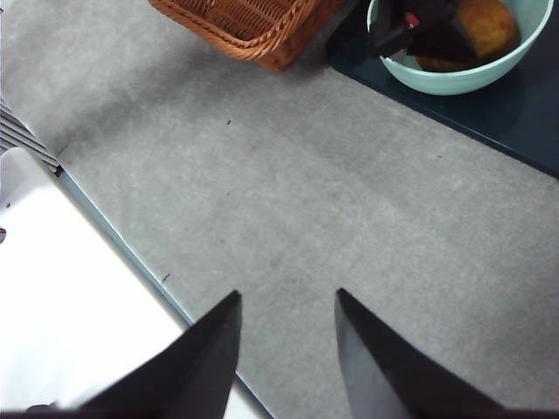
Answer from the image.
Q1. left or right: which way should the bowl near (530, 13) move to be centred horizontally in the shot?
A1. left

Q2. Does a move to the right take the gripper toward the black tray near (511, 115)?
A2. yes

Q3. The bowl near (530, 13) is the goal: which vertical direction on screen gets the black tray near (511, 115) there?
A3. up

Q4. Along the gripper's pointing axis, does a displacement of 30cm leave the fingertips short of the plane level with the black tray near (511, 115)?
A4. no

